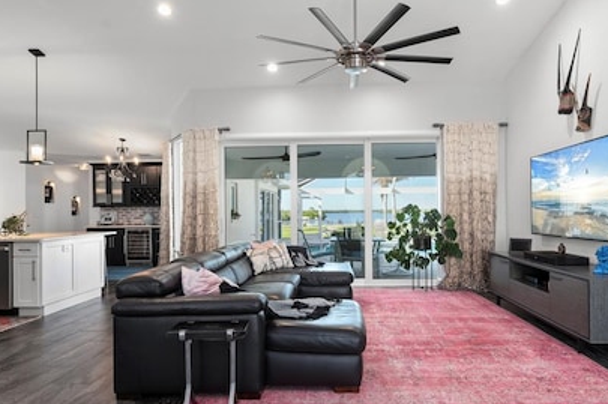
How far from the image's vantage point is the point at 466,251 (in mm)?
5994

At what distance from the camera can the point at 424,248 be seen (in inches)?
233

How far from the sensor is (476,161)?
5.98 metres

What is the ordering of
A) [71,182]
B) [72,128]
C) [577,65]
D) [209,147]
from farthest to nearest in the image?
[71,182] → [72,128] → [209,147] → [577,65]

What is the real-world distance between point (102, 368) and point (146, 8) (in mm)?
3627

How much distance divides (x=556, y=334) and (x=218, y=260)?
133 inches

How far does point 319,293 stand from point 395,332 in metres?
1.12

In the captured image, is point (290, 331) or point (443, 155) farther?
point (443, 155)

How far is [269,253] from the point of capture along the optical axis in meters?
5.34

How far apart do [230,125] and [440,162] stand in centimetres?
330

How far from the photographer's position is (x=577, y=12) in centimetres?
422

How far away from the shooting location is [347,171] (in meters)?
6.54

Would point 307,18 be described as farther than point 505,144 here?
No

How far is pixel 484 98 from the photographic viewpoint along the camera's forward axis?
6065 mm

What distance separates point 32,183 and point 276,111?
6966 millimetres

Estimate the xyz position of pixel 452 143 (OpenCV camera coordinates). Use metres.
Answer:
(2.23, -0.87, 6.04)

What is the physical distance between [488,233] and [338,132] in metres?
2.69

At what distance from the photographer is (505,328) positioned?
4.08m

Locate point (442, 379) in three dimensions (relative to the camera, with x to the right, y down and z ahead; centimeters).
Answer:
(97, 124, 287)

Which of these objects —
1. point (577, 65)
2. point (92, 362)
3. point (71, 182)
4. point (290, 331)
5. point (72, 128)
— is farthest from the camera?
point (71, 182)

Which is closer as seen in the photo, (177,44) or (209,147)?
(177,44)

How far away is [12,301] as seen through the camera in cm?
502

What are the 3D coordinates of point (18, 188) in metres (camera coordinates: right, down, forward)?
(-6.48, -0.32, 9.88)
